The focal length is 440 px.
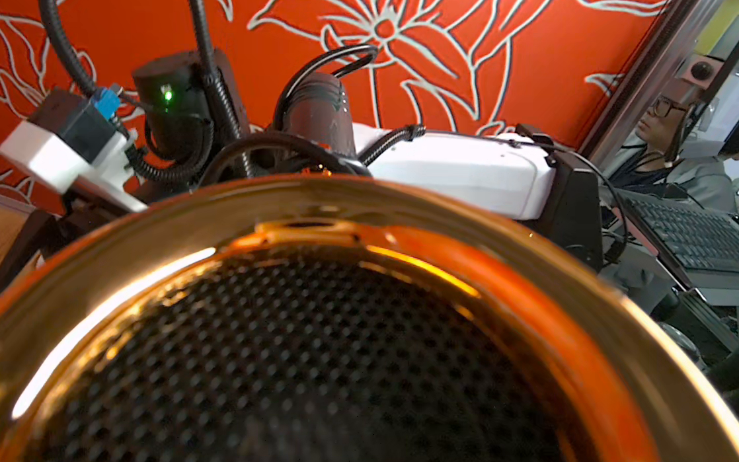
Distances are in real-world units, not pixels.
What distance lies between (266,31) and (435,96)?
280 millimetres

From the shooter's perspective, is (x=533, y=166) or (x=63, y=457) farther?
(x=533, y=166)

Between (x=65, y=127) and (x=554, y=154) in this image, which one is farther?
(x=554, y=154)

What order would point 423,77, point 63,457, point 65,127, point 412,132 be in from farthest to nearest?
point 423,77 > point 412,132 > point 65,127 > point 63,457

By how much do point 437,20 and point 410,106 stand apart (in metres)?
0.127

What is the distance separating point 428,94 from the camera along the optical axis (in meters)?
0.697

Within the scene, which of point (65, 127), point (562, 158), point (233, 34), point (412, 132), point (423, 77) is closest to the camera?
point (65, 127)

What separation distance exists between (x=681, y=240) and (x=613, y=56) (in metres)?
0.262

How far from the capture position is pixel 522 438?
0.081 metres

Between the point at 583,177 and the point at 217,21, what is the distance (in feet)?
1.691

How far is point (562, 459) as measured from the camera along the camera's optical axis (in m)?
0.078

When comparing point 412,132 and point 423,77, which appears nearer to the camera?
point 412,132

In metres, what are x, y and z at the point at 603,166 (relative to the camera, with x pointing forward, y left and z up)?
(0.756, -0.364, 0.102)

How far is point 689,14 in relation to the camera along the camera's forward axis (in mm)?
637

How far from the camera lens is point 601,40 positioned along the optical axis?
0.677 meters

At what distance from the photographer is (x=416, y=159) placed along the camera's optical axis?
1.261ft

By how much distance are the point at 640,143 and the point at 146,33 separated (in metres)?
0.783

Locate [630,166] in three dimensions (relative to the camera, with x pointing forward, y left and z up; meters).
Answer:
(0.767, -0.410, 0.103)

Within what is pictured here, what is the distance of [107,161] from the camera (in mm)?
239

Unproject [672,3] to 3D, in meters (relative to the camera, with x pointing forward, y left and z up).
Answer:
(0.654, -0.423, 0.304)

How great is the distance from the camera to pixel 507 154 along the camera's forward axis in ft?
1.342

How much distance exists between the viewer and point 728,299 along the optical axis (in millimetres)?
655

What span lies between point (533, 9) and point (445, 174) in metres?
0.396
